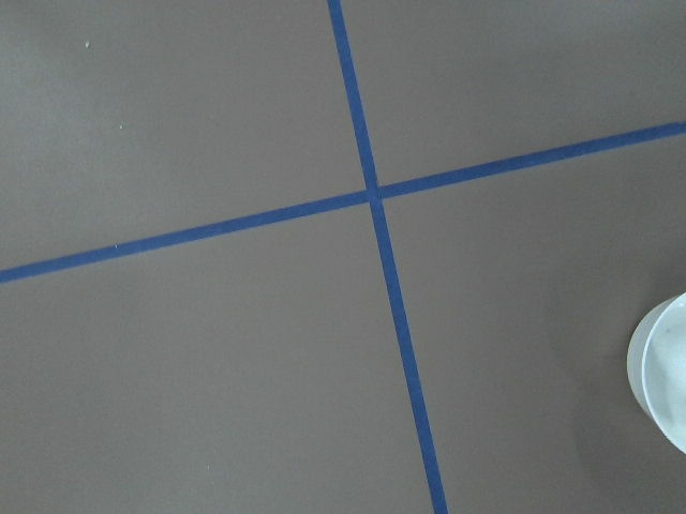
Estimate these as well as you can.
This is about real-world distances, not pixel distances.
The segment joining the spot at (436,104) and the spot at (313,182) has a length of 11 centimeters.
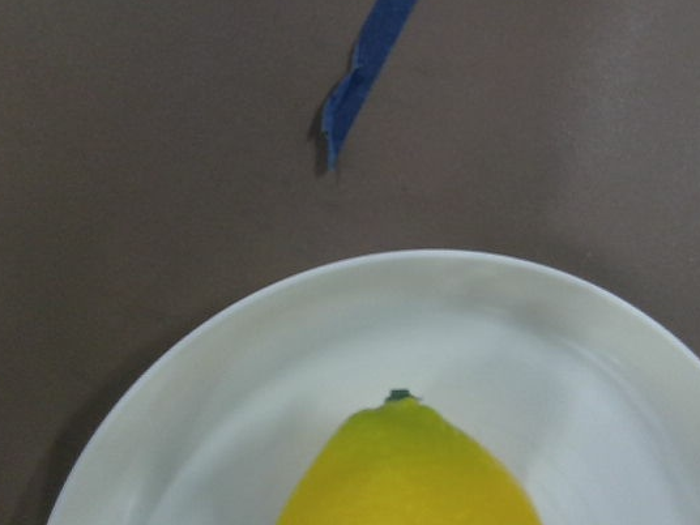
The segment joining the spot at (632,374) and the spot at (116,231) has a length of 14 centimeters.
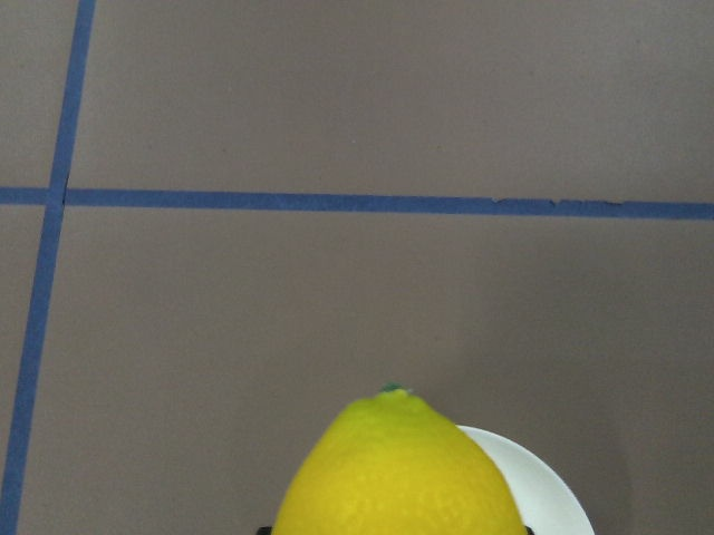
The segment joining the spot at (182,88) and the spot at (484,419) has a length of 24 centimeters.
